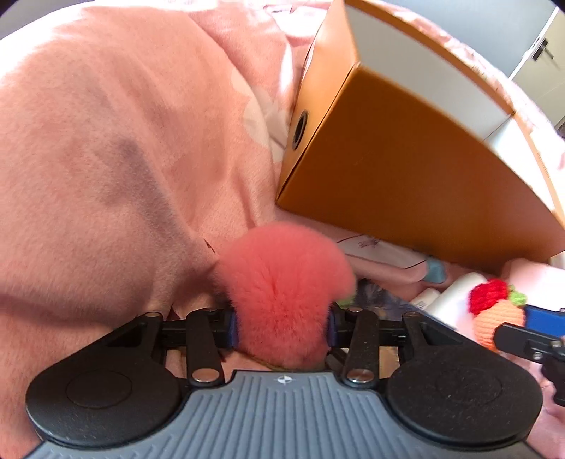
The spot at (438, 83) or the spot at (475, 290): which one is nearer the camera?
the spot at (475, 290)
How far is the spot at (442, 298) to the spot at (453, 80)?
27.6 cm
Estimate how far the spot at (435, 76) lies from the spot at (438, 83) in the physical scene.
1.2 cm
Are the camera and the spot at (453, 80) separated by more than 10 cm?
yes
